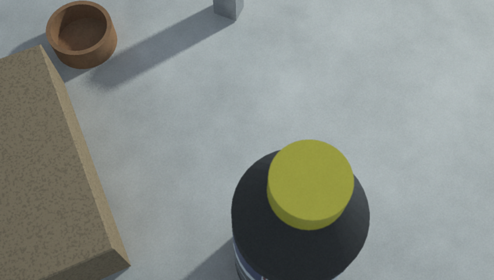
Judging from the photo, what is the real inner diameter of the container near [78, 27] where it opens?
~4 centimeters
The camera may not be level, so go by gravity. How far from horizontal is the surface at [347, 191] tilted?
~0°
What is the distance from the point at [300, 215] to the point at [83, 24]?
~25 centimeters
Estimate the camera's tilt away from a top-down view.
~24°
